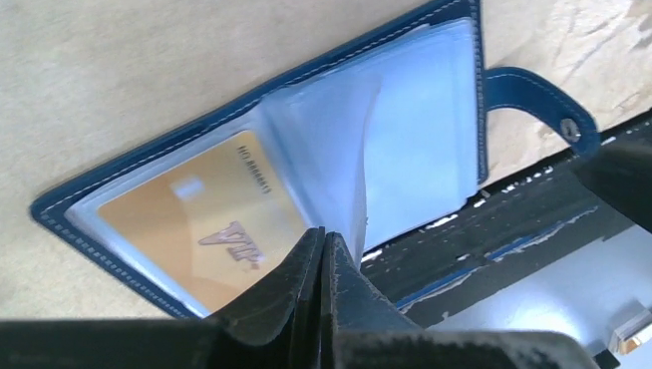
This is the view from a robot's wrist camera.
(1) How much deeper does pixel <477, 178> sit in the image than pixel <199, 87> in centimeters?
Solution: by 6.7 centimetres
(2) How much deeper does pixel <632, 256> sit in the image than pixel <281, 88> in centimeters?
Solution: by 25.7 centimetres
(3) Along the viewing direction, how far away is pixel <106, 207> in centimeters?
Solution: 13.5 centimetres or so.
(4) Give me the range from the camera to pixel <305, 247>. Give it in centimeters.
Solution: That's 12.2 centimetres.
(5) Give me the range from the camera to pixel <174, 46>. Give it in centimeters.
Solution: Roughly 11.8 centimetres.
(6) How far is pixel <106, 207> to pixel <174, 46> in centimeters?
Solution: My estimate is 5.5 centimetres.
